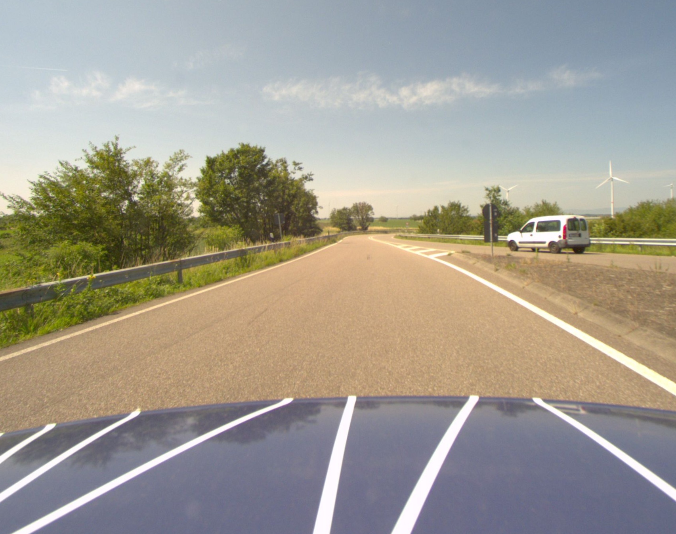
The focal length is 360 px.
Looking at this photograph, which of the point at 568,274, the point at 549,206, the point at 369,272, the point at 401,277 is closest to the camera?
the point at 568,274

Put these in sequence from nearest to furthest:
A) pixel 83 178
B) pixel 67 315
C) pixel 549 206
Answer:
1. pixel 67 315
2. pixel 83 178
3. pixel 549 206

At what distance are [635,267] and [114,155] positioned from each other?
17792 millimetres

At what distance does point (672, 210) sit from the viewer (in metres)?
71.4

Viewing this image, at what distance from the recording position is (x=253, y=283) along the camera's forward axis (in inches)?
422

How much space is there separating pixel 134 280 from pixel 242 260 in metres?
5.55

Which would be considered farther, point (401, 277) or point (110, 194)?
point (110, 194)

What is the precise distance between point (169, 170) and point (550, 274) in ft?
58.0

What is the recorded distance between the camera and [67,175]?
14.6 m

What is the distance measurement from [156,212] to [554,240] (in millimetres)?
17656

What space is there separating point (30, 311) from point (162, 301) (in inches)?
104

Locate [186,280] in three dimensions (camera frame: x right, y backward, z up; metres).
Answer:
(-4.50, -11.10, -0.36)

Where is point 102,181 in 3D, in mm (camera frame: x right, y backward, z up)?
(-9507, -14612, 3462)

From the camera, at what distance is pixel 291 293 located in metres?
8.75

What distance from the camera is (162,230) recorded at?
15.9 meters

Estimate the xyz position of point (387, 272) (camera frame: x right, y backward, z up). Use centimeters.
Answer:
(155, -1126, -14)

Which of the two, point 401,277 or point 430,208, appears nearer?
point 401,277

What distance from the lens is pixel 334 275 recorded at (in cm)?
1134

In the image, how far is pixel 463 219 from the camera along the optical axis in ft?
149

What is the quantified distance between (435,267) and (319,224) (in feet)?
140

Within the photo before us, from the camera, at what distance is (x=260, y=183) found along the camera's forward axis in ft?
101

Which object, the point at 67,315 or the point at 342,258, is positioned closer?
the point at 67,315

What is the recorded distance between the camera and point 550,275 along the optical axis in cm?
834
